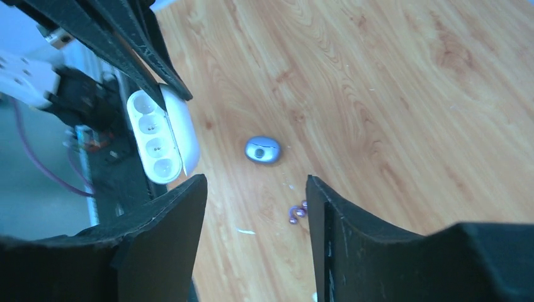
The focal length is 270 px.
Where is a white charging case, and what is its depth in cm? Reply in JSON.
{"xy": [164, 129], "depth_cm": 18.5}
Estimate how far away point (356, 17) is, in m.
0.516
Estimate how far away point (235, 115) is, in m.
0.515
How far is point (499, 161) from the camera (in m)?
0.396
